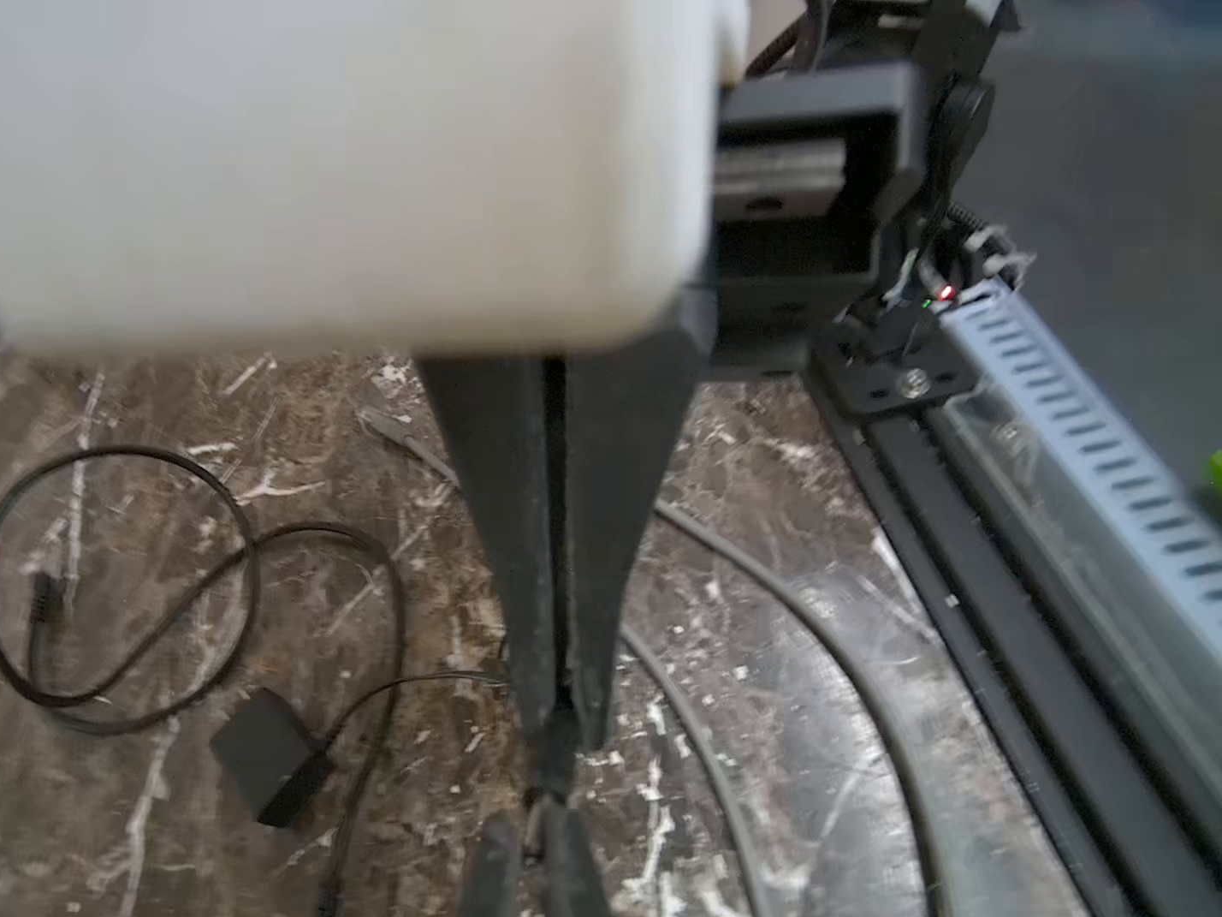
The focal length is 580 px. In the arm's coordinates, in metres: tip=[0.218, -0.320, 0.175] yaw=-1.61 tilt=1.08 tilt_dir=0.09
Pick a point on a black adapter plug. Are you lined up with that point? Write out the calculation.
Black adapter plug: at (272, 768)
Where the gripper would land, going straight down: (522, 846)
Error right in the picture ≈ -0.156 m
Error up in the picture ≈ 0.052 m
Picture right, in the arm's axes = (cos(yaw), sin(yaw)) = (cos(-1.61), sin(-1.61)) = (-0.039, -0.999)
Picture up, in the arm's axes = (-sin(yaw), cos(yaw)) = (0.999, -0.039)
Move = error right × picture right + error up × picture up = -0.156 × (-0.039, -0.999) + 0.052 × (0.999, -0.039) = (0.058, 0.154) m
Goal = tip + move = (0.218, -0.320) + (0.058, 0.154) = (0.276, -0.166) m
Distance to move = √(0.058² + 0.154²) = 0.165 m
Lined up (within 0.02 m)? 0.165 ≥ 0.02, so no
